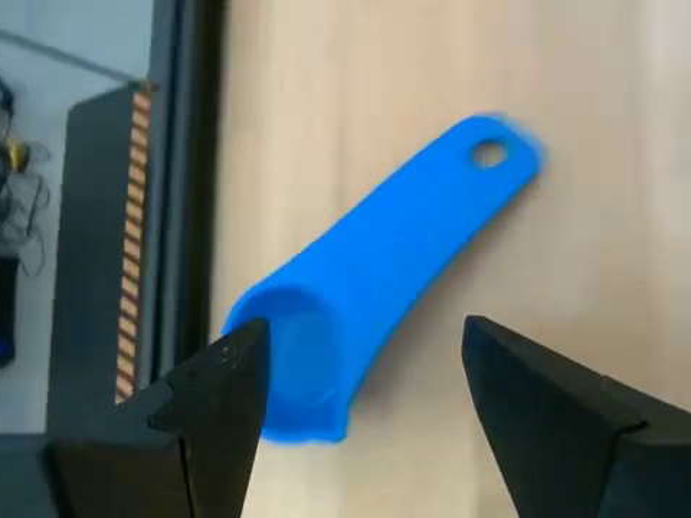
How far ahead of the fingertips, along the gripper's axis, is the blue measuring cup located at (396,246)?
3.1 cm.

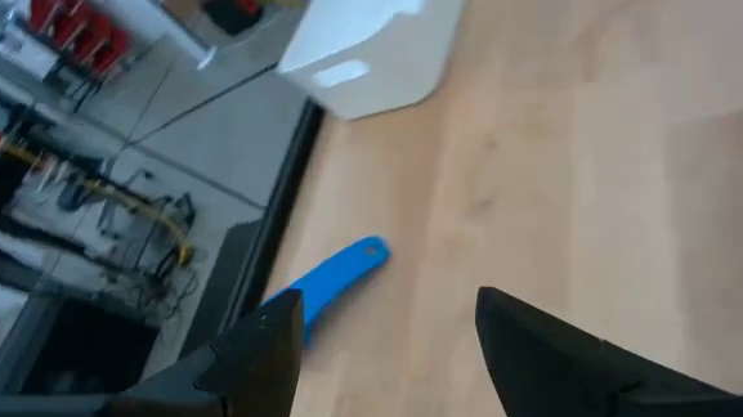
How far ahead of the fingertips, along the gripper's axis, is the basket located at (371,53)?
27.0 cm.

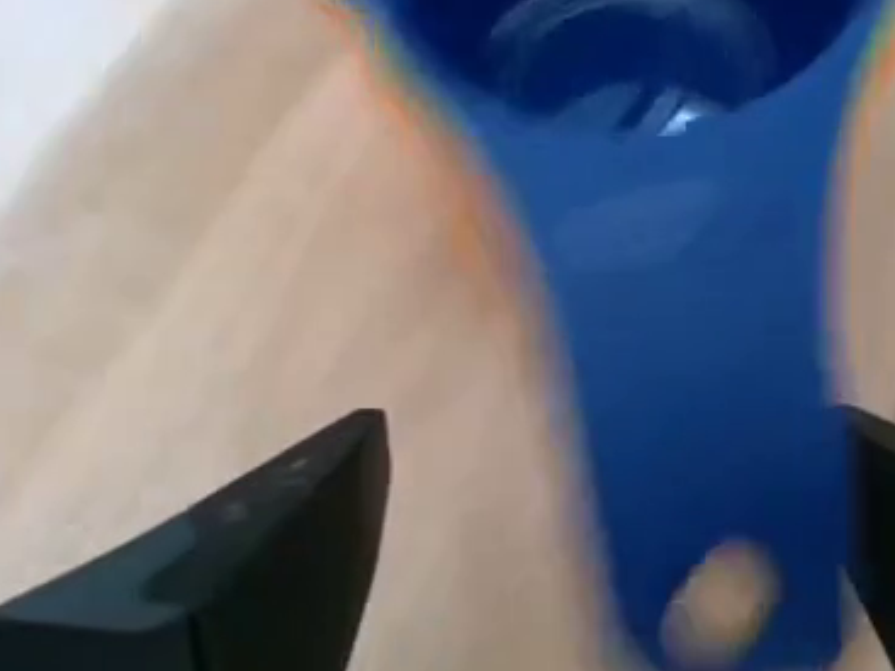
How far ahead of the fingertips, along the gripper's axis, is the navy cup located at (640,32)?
6.6 cm.

